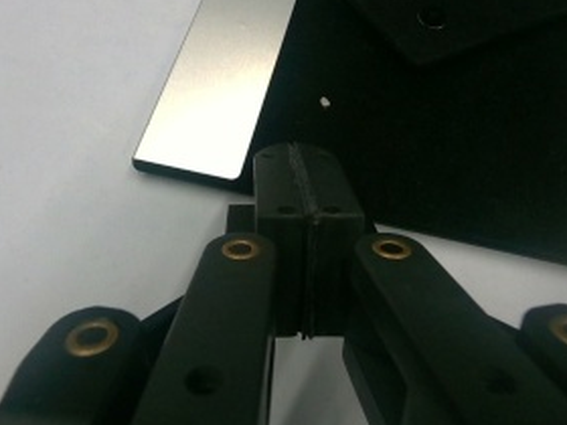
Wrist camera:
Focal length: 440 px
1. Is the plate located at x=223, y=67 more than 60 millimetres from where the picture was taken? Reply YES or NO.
YES
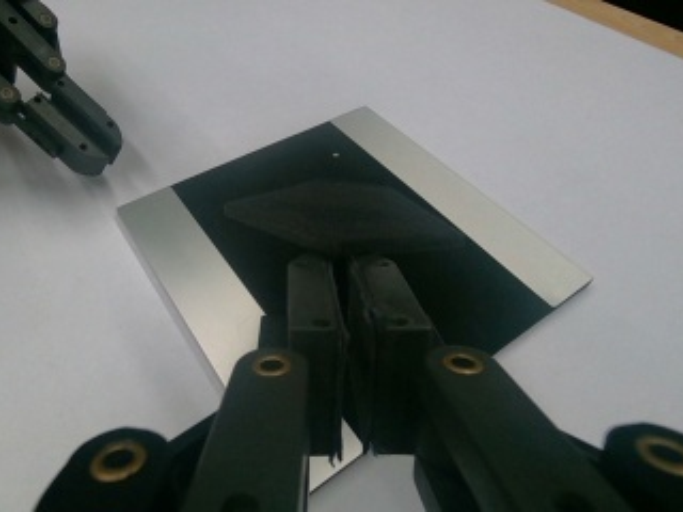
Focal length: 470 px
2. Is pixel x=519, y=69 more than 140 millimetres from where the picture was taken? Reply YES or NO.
YES
